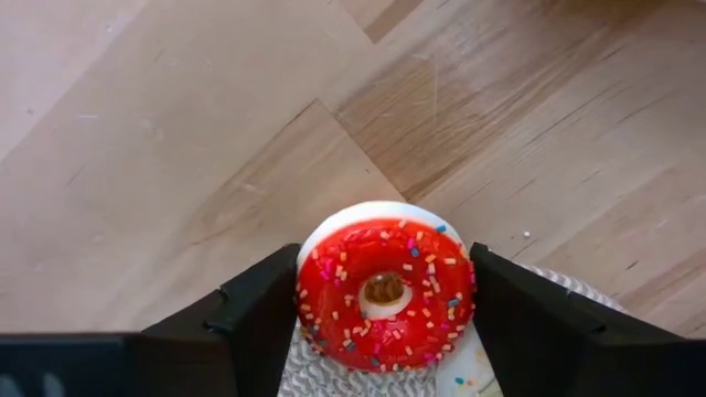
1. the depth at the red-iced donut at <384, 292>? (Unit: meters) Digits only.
0.092
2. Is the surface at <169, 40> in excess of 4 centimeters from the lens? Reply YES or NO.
YES.
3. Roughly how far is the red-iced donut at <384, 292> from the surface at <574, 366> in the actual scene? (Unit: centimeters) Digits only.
4.4
